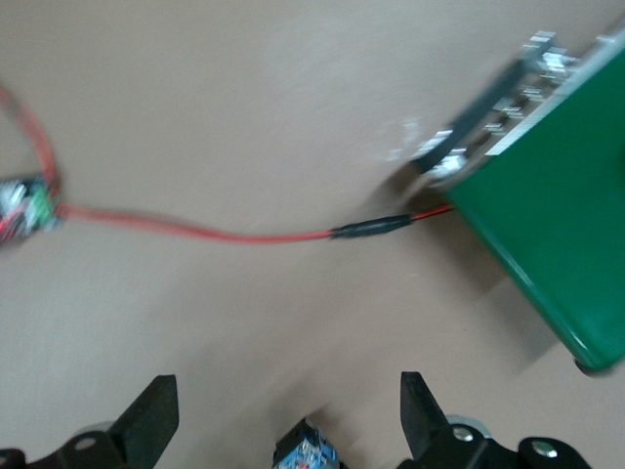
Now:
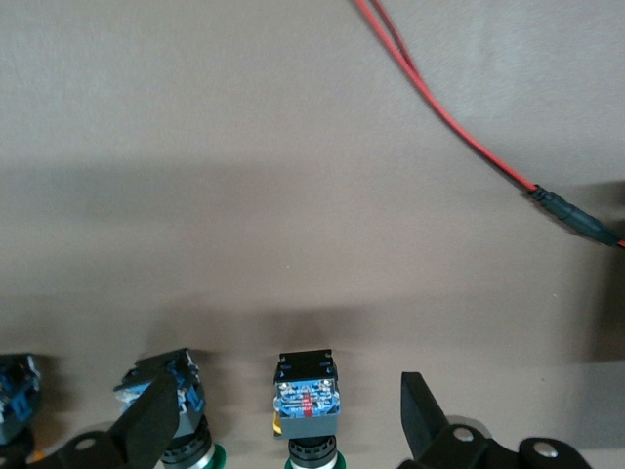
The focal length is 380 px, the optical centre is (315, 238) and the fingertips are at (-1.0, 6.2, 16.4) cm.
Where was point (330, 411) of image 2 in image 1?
[321, 464]
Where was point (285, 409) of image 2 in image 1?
out of view
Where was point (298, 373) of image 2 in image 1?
[284, 452]
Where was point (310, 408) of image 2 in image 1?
out of view
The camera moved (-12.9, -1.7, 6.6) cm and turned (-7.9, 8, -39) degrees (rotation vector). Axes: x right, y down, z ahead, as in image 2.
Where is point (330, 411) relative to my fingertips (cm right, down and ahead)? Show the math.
Match in image 1: (321, 464)
Lens distortion: small
With the camera's turn undone = (321, 464) rotated by (7.9, -8, 39) degrees = (150, 346)
Shift in x = 150 − 330 = -180 px
Pixels from centre = 150 − 315 = -165 px
Depth = (focal length × move right − pixels from centre × move ahead) ÷ shift = (380 × (-12.9) − (-165) × 6.6) ÷ (-180) = (-4902 − (-1089)) ÷ (-180) = -3813 ÷ (-180) = 21.2 cm
Right of the camera = (x − centre x) × depth ÷ focal length = (330 − 315) × 21.2 ÷ 380 = 0.8 cm
Down from the camera = (y − centre y) × depth ÷ focal length = (411 − 238) × 21.2 ÷ 380 = 9.7 cm
Offset = (right, down, depth) − fingertips = (0.8, 9.7, 21.2) − (-1.0, 6.2, 16.4) = (1.8, 3.5, 4.8) cm
Is that point where the fingertips would close? no
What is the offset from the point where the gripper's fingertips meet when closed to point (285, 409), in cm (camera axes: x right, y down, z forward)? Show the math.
Match in image 1: out of view, so can't triangulate
Depth ≈ 21.0 cm
Right of the camera = (x − centre x) × depth ÷ focal length = (285 − 315) × 21.0 ÷ 380 = -1.7 cm
Down from the camera = (y − centre y) × depth ÷ focal length = (409 − 238) × 21.0 ÷ 380 = 9.4 cm
Offset = (right, down, depth) − fingertips = (-1.7, 9.4, 21.0) − (-1.0, 6.2, 16.4) = (-0.7, 3.2, 4.6) cm
Is that point where the fingertips would close? no
